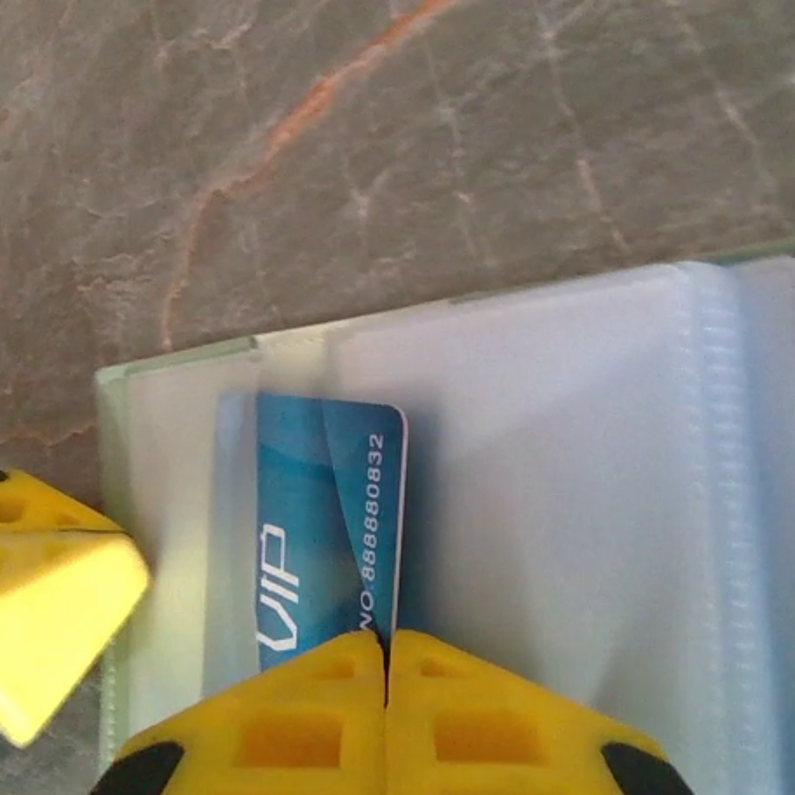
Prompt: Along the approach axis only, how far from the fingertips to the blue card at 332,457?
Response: Around 20 millimeters forward.

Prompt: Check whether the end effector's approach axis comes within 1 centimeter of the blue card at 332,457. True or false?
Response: False.

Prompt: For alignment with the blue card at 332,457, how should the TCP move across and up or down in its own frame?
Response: It's 9 millimeters left and 22 millimeters up in the gripper's frame.

